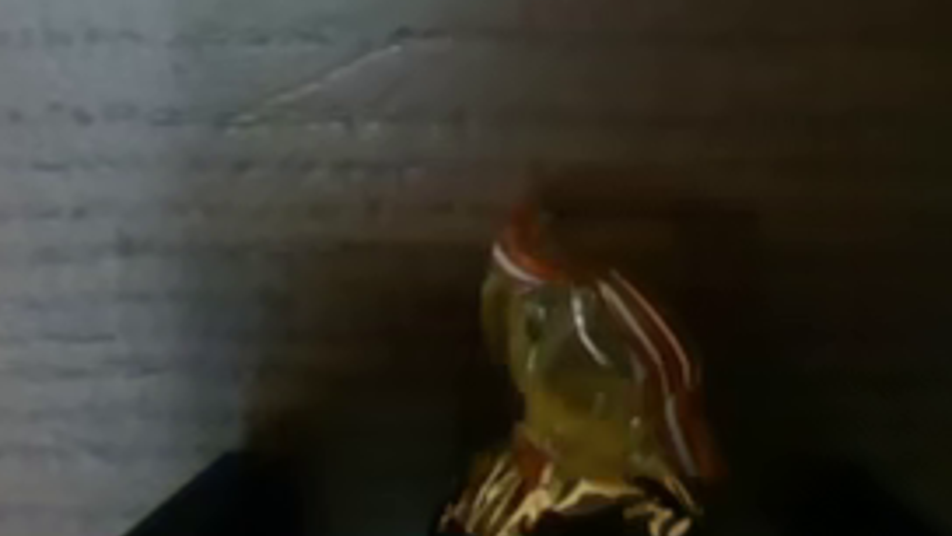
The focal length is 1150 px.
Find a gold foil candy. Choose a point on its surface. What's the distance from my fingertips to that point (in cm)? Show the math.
Where the fingertips would meet: at (557, 454), depth ≈ 9.9 cm
Gold foil candy: at (568, 492), depth ≈ 8.0 cm
Forward = object depth - fingertip depth = 8.0 - 9.9 = -1.9 cm
Right of the fingertips ≈ 0.1 cm
Down from the fingertips ≈ -0.3 cm
Distance = √(forward² + right² + down²) = √((-1.9)² + 0.1² + (-0.3)²) = 1.9 cm
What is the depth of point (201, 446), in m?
0.096
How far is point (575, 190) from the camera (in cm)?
9.0
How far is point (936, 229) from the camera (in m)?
0.092
